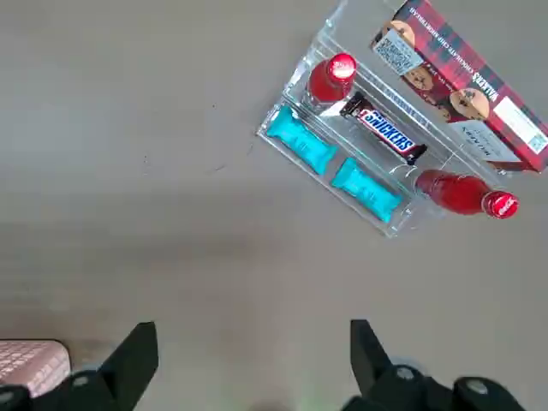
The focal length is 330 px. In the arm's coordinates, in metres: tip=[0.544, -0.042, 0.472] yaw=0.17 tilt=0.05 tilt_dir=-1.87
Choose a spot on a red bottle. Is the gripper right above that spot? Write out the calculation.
Red bottle: pixel (463, 194)
Spot straight below the gripper: (277, 195)
Gap right in the picture: about 0.234 m
Gap up in the picture: about 0.026 m
Picture right, in the arm's axes = (cos(yaw), sin(yaw)) = (cos(0.17), sin(0.17)) = (0.986, 0.169)
Picture up, in the arm's axes = (-sin(yaw), cos(yaw)) = (-0.169, 0.986)
Move = gap right * picture right + gap up * picture up = 0.234 * (0.986, 0.169) + 0.026 * (-0.169, 0.986) = (0.226, 0.065) m
Target = tip + move = (0.544, -0.042) + (0.226, 0.065) = (0.770, 0.023) m
Length of the move = sqrt(0.226^2 + 0.065^2) = 0.235 m
Lined up (within 0.02 m)? 0.235 >= 0.02, so no
